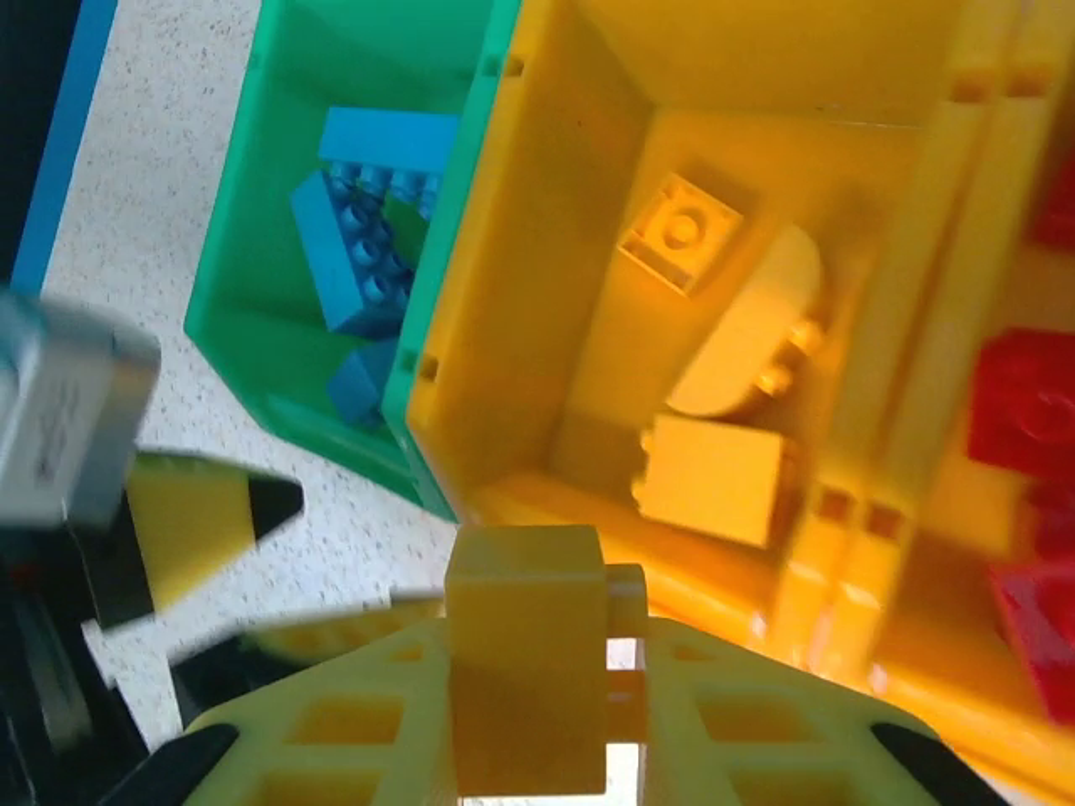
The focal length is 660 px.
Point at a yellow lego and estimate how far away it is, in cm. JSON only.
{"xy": [711, 479], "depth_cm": 19.2}
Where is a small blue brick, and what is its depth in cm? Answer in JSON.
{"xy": [356, 387], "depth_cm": 23.5}
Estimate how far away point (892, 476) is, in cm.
13.0
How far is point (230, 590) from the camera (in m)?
0.35
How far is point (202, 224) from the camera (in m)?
0.39
